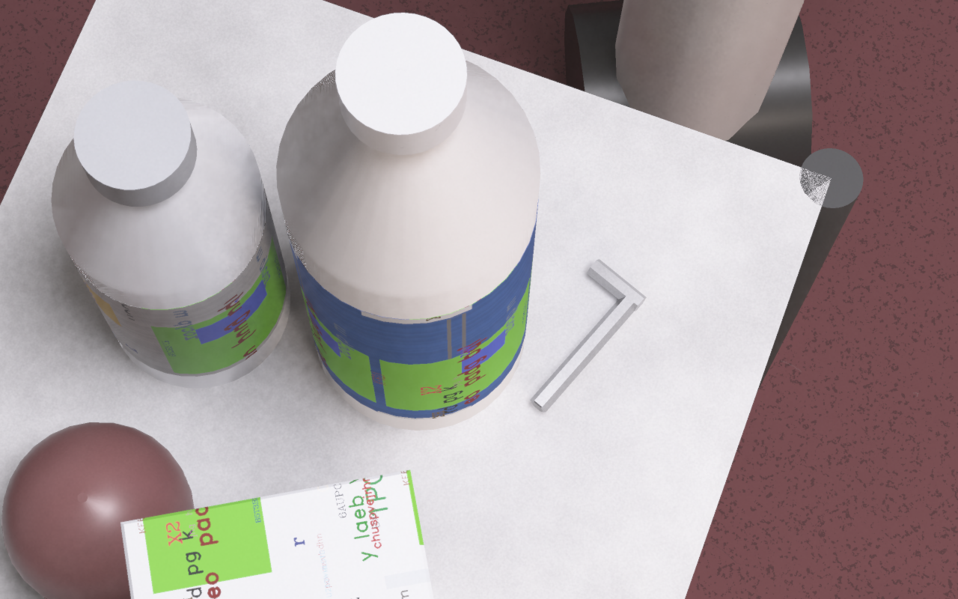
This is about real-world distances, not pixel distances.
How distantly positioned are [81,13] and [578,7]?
322mm

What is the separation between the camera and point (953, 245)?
1.208 metres

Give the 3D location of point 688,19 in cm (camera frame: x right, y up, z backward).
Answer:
(8.9, 11.9, -91.2)

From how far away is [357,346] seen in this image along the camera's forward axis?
0.601 meters

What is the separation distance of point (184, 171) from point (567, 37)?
581 mm

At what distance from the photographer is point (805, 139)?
1.067m

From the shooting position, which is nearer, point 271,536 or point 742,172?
point 271,536

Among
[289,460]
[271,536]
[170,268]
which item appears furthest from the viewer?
[289,460]

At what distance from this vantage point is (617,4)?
42.83 inches

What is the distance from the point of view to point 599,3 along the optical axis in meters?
1.092

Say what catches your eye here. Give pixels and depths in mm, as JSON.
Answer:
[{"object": "ball", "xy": [86, 507], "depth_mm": 616}, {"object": "hex key", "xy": [594, 336], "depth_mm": 685}]

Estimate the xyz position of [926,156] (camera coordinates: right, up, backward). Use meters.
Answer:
(0.254, 0.081, -1.223)

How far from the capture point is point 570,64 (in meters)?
1.113

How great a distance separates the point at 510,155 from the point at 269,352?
0.175 m

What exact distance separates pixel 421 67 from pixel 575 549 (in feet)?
0.740

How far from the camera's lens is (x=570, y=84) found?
1126mm

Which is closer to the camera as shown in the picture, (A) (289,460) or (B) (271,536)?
(B) (271,536)

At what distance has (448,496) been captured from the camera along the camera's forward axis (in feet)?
2.216
